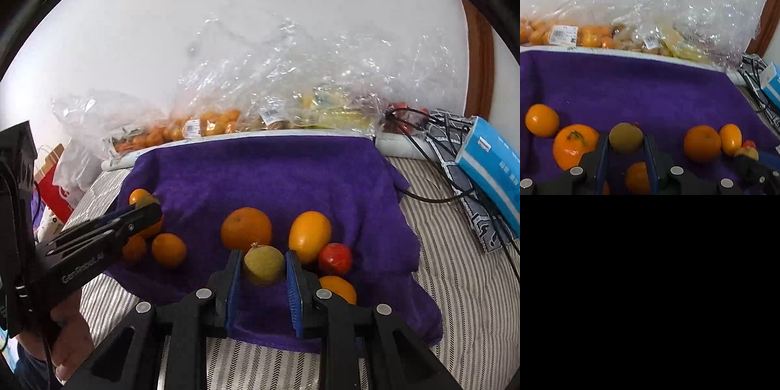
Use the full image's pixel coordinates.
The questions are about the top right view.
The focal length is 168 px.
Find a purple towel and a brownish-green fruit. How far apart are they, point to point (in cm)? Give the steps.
Purple towel: at (628, 87), depth ≈ 23.1 cm
Brownish-green fruit: at (626, 137), depth ≈ 11.2 cm
Offset in the image plane ≈ 4.1 cm
Depth offset = 23.1 − 11.2 = 11.9 cm
Straight-line distance = √(offset in the image plane² + depth offset²) = √(4.1² + 11.9²) = 12.6 cm
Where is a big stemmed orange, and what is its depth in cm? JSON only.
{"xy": [574, 144], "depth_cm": 11.7}
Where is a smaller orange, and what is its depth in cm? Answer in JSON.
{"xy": [637, 178], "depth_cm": 11.7}
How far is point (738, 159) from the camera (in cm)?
12.3
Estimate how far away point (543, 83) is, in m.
0.193
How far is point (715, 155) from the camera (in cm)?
15.1
